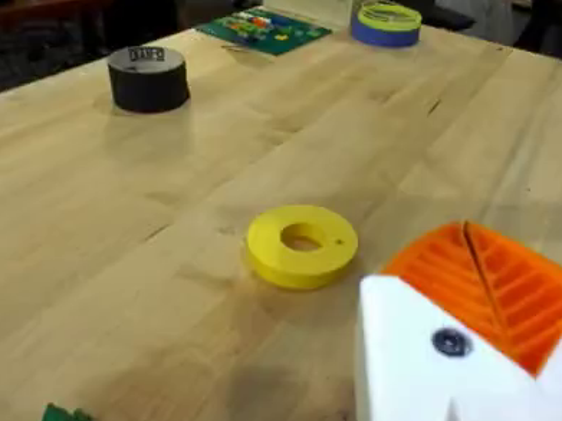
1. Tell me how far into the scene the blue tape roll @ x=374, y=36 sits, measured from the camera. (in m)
0.864 m
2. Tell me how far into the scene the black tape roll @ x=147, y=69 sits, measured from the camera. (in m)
0.588 m
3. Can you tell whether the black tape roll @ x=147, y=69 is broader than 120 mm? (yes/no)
no
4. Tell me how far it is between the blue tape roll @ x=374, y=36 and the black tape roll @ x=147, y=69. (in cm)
41.1 cm
